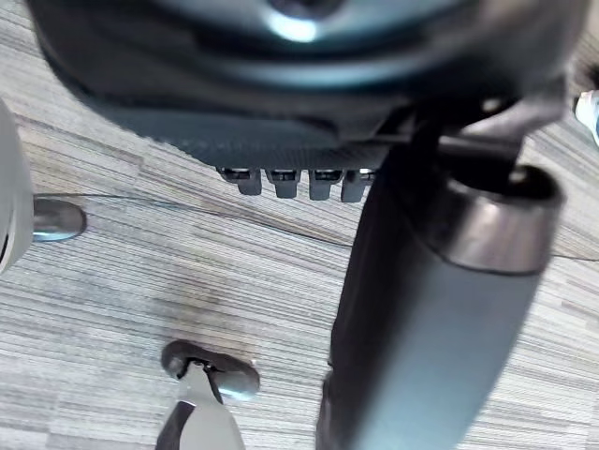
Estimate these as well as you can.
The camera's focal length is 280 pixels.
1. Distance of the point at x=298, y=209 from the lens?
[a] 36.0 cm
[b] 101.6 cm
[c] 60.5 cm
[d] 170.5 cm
c
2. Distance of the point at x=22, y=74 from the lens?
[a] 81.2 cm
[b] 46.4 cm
b
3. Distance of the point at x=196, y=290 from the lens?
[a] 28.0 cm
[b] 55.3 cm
b
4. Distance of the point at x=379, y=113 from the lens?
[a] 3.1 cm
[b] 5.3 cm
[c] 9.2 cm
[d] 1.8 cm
b
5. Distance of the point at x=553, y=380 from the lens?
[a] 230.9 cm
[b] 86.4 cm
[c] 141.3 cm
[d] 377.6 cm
b
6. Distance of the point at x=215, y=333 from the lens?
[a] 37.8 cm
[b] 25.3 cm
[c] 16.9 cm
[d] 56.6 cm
d
